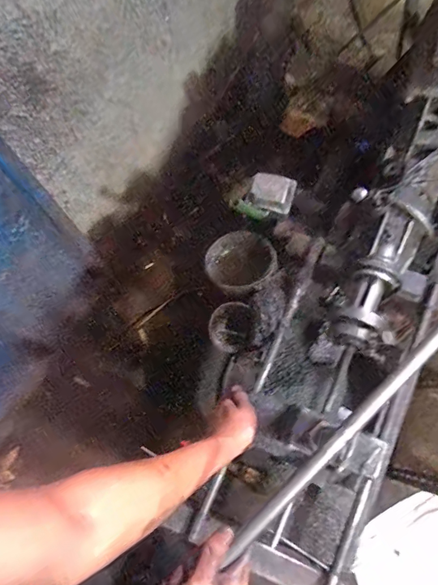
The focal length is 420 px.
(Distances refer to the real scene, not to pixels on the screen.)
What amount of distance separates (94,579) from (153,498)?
37.8 cm

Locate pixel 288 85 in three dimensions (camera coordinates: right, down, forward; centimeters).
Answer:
(26.1, -75.4, 161.4)

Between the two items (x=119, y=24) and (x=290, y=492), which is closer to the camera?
(x=290, y=492)

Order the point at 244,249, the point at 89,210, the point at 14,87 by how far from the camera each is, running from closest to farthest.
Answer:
the point at 244,249 → the point at 14,87 → the point at 89,210

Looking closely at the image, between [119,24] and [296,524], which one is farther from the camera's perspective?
[119,24]

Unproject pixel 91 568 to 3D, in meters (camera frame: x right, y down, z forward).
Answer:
(-0.111, 0.241, 0.344)

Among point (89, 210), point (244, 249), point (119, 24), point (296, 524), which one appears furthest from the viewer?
point (89, 210)

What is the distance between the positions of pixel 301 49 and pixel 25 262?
1.262 metres

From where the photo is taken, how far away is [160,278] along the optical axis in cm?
165.9

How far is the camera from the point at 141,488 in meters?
0.403

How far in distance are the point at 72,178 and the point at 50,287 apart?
0.968 feet

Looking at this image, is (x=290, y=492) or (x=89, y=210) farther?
(x=89, y=210)

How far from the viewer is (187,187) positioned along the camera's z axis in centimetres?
162.0

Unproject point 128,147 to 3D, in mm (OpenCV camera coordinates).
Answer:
(-272, -430, 1312)

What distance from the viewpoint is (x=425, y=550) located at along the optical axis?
3.700ft

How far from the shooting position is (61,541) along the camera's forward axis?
0.319 metres

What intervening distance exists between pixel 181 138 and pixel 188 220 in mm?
295

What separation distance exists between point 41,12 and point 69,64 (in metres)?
0.126

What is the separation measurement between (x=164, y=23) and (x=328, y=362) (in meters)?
1.016

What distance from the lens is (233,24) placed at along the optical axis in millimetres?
1458

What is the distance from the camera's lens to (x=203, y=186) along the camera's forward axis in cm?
163.8

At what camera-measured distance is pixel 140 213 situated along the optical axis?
1.579 meters

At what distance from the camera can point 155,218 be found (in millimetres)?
1629
